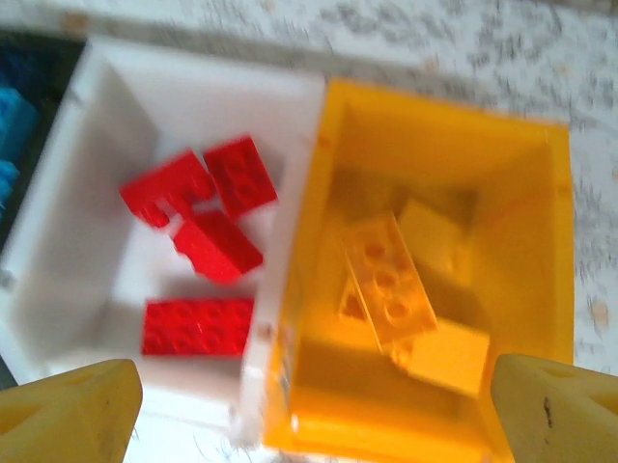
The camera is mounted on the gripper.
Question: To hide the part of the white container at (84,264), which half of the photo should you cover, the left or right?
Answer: Left.

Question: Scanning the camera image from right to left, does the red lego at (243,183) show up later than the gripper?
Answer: Yes.

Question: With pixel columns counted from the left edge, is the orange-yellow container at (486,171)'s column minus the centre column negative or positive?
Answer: Positive.

